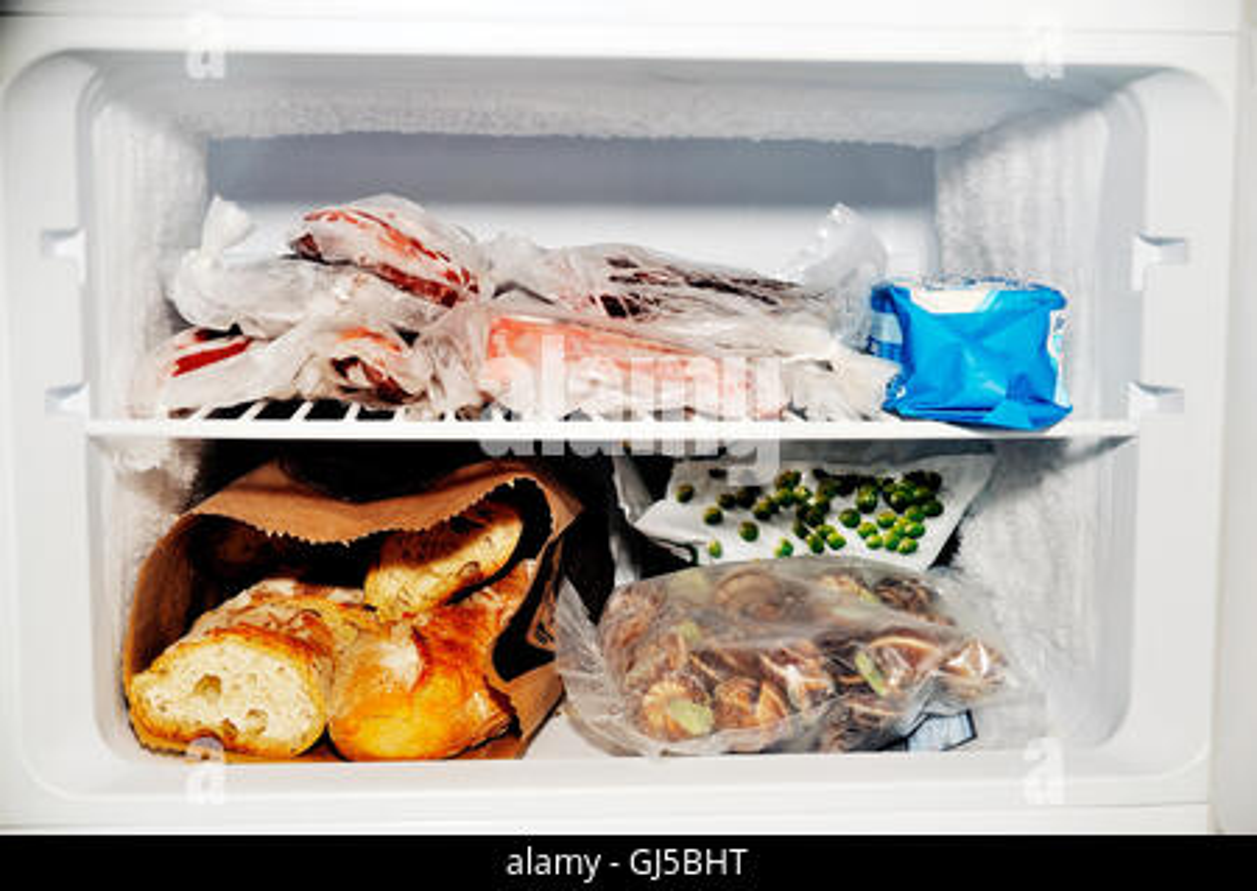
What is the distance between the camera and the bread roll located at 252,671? The depth is 79.4cm.
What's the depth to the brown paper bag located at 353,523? Around 82.3cm.
